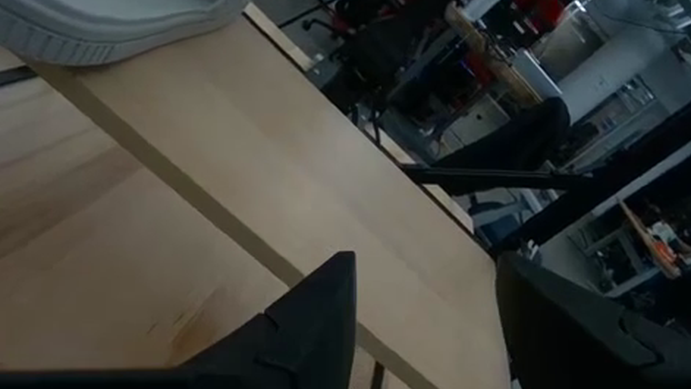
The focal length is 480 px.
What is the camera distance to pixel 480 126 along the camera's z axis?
3.39 meters

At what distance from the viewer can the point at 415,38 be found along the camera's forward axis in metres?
0.67

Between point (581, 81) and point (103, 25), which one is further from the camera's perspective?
point (581, 81)

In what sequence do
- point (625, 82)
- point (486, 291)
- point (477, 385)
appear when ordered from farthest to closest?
point (625, 82) > point (486, 291) > point (477, 385)

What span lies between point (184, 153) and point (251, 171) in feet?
0.12

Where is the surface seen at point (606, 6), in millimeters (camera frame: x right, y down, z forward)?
(2120, -1527, 3676)

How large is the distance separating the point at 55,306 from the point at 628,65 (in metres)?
4.38

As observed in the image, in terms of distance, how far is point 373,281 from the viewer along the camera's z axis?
26.6 centimetres

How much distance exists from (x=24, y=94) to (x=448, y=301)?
34.7 centimetres

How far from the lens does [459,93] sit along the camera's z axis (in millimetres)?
3193

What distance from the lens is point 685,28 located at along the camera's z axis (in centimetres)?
356.2

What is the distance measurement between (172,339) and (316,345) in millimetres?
294

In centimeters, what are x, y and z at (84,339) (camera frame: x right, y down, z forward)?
(-15.4, 8.6, 29.2)

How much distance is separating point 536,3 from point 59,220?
342.4 centimetres

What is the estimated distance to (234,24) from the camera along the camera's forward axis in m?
0.35

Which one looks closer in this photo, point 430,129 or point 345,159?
point 345,159

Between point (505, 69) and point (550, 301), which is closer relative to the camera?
point (550, 301)

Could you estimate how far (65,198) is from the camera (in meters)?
0.34

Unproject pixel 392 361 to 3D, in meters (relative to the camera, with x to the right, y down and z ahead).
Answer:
(0.024, 0.083, 0.234)

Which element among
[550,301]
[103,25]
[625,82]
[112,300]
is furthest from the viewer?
[625,82]

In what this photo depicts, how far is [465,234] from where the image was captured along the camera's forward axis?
0.42m

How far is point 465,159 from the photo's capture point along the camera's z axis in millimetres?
2028

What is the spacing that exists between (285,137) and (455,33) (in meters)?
2.23
